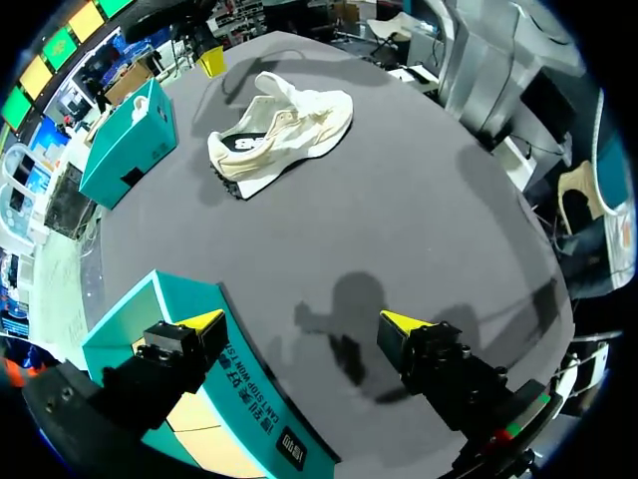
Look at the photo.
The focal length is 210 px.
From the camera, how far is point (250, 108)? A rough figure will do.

Somewhere near 29 cm.

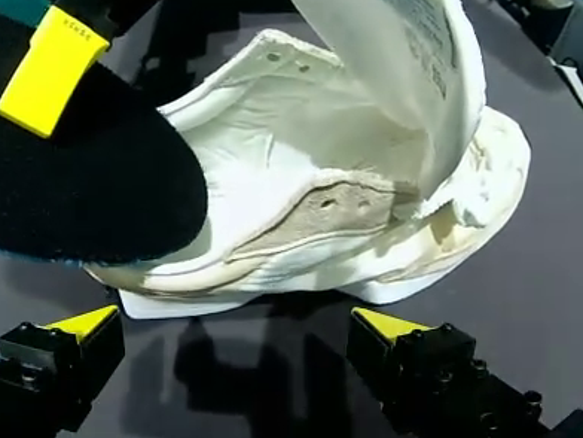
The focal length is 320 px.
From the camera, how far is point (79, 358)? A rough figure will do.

Somewhere near 6 cm.

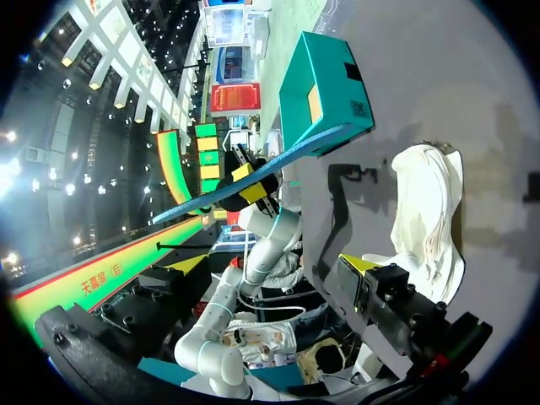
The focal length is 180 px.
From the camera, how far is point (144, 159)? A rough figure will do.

Somewhere near 567 cm.

